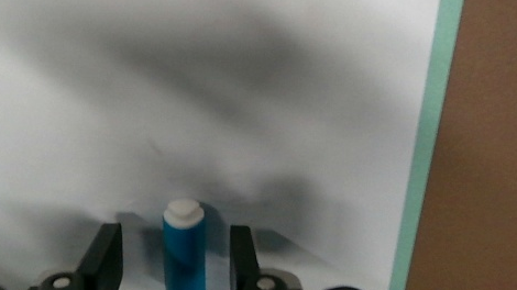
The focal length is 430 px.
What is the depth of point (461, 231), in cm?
16.6
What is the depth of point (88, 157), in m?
0.163
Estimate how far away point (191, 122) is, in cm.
15.8
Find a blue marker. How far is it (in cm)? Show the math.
Pixel: (185, 225)
Edge pixels: (165, 278), (204, 278)
Apparent span = 204 - 165 = 39 px
True span ~ 1.5 cm
Distance = focal length * true span / apparent span = 430 * 1.5 / 39 = 16.5 cm
